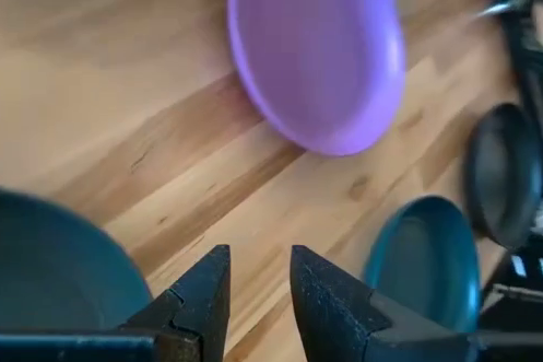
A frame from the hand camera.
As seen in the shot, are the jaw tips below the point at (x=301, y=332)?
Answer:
No.
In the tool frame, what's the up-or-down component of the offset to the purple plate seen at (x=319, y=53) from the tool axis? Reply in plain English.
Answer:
Aligning the fingers with the purple plate, as seen in the wrist camera, takes a vertical move of 7.1 cm up.
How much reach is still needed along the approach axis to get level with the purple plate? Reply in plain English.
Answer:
To be level with the purple plate, the gripper must still advance 24.8 cm.
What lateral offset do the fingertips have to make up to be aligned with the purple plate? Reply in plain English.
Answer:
I need to move sideways to line up with the purple plate, and the move is 6.7 cm to the right.
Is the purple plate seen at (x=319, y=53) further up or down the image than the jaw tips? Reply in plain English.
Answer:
The purple plate seen at (x=319, y=53) is further up in the image.
